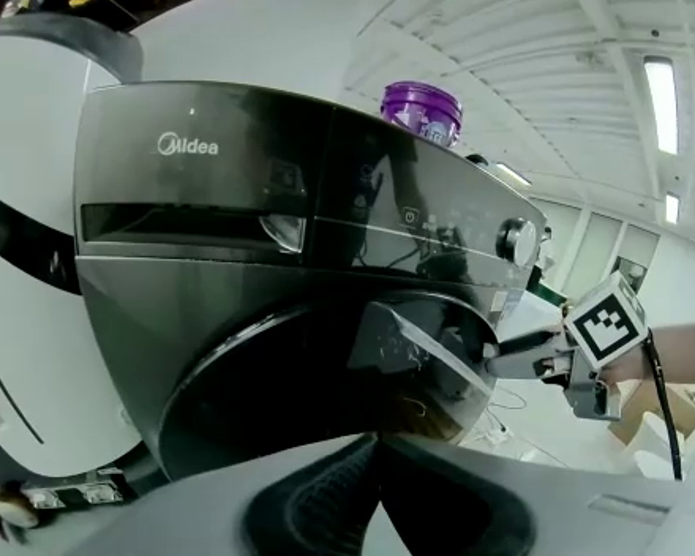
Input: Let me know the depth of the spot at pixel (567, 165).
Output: 289 cm.
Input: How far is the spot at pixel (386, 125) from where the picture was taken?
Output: 19 cm.
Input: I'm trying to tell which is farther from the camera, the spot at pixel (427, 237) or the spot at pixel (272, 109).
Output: The spot at pixel (427, 237).
